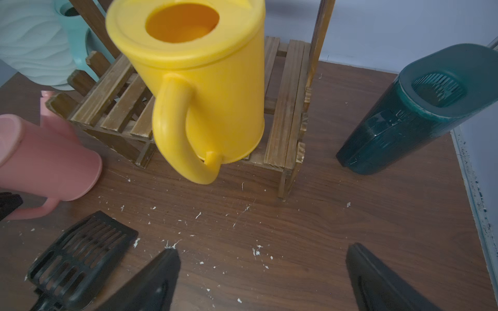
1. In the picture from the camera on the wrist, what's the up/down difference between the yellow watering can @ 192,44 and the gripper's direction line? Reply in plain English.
A correction of 10 cm up.
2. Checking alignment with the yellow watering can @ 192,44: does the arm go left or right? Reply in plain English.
The yellow watering can @ 192,44? left.
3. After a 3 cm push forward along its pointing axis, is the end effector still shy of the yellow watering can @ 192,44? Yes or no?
Yes.
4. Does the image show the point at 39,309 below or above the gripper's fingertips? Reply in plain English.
The point at 39,309 appears below the gripper's fingertips in the image.
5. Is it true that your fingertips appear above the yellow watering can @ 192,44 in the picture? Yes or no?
No.
